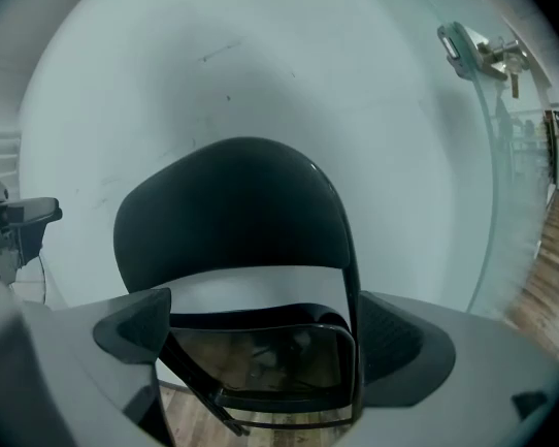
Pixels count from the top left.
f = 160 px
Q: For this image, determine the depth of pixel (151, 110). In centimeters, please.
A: 19.1 centimetres
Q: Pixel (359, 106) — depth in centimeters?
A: 20.0 centimetres
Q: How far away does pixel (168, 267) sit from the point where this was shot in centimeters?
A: 22.9 centimetres
